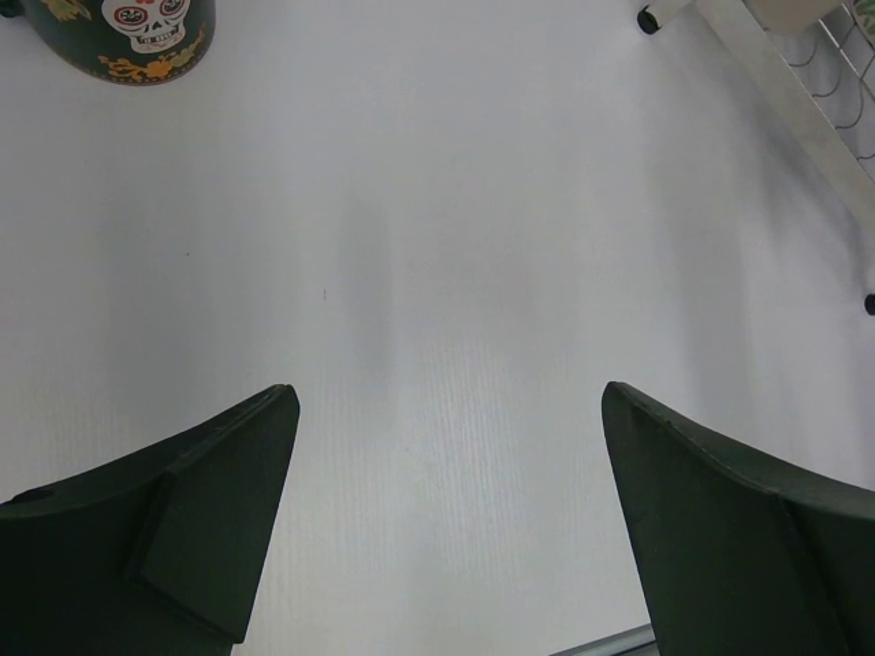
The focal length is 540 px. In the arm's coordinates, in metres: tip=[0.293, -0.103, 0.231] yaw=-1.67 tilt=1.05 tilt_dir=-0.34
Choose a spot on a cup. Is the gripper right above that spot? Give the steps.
Cup: pixel (126, 41)
Where the gripper would land: (328, 399)
Offset right in the picture ≈ -0.119 m
Offset up in the picture ≈ 0.184 m
Picture right, in the arm's axes = (cos(yaw), sin(yaw)) = (cos(-1.67), sin(-1.67)) = (-0.099, -0.995)
Picture up, in the arm's axes = (-sin(yaw), cos(yaw)) = (0.995, -0.099)
Move = offset right · picture right + offset up · picture up = -0.119 · (-0.099, -0.995) + 0.184 · (0.995, -0.099) = (0.195, 0.100) m
New position = tip + move = (0.293, -0.103) + (0.195, 0.100) = (0.488, -0.003) m
Distance to move = √(0.195² + 0.100²) = 0.219 m
Lined up (within 0.02 m)? 0.219 ≥ 0.02, so no
